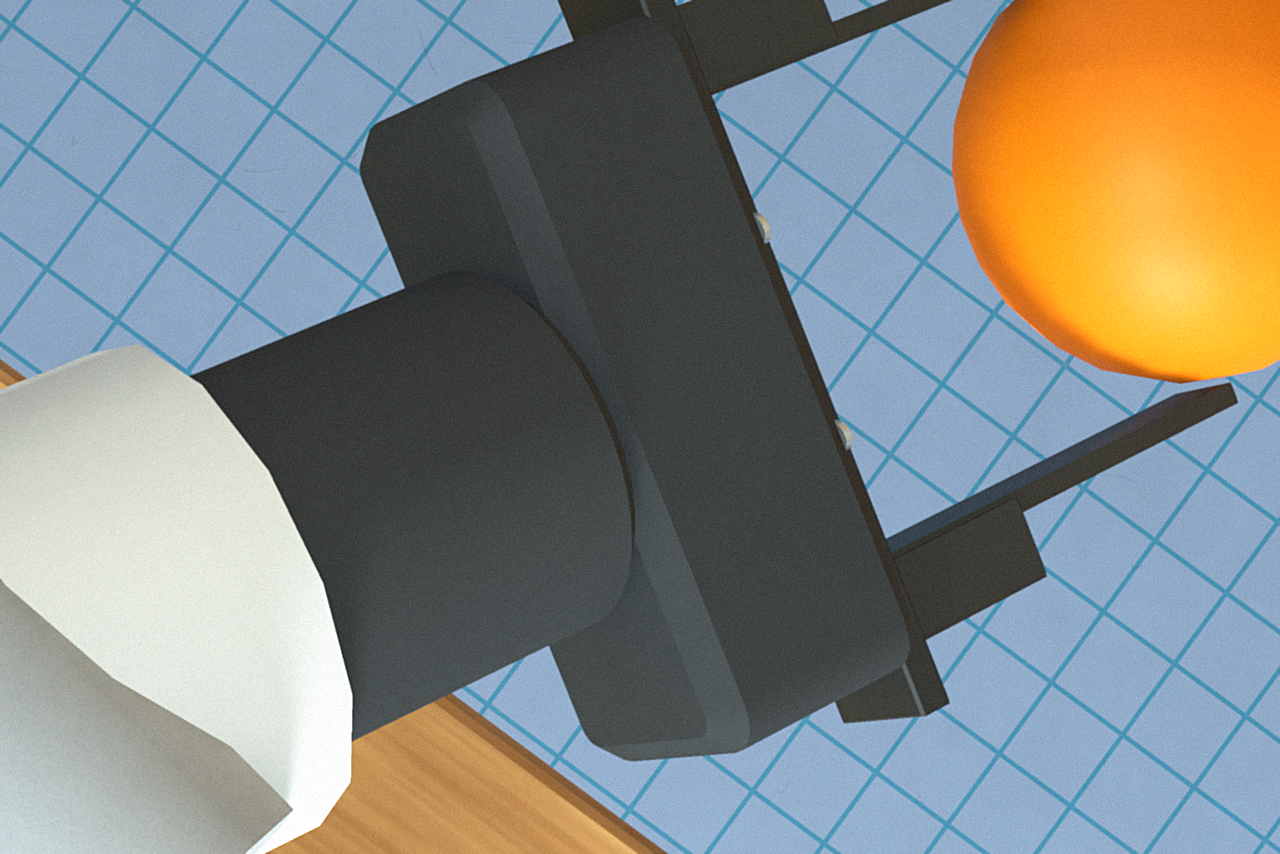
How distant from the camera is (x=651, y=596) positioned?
495 millimetres

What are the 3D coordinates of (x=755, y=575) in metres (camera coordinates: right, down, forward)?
(0.017, 0.022, 0.498)

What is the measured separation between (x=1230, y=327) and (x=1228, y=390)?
0.022 m

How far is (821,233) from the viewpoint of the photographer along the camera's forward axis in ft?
5.401

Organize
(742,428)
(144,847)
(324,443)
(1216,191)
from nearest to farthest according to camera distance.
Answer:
(144,847) < (324,443) < (742,428) < (1216,191)

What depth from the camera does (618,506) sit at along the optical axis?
1.587ft

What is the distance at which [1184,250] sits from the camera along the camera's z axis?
53.9 centimetres

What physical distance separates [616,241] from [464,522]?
52 mm

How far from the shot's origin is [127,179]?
1.648m

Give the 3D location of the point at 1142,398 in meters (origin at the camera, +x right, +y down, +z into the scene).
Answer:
(0.245, -0.014, 1.643)

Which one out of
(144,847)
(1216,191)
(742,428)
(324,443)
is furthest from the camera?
(1216,191)

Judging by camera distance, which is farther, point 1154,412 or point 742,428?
point 1154,412

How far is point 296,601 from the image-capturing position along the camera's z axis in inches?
17.51

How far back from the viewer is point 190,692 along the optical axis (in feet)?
1.435

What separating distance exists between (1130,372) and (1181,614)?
3.584 feet

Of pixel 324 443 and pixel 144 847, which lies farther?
pixel 324 443

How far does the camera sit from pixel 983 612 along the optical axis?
1639 millimetres

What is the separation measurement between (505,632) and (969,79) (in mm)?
145

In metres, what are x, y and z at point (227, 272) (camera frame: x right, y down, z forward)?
(-0.201, -0.075, 1.646)

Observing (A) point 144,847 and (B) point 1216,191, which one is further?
(B) point 1216,191

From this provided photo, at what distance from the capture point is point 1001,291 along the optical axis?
0.572 m

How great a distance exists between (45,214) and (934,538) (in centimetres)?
117.0

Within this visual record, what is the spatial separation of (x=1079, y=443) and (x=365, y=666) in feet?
0.509
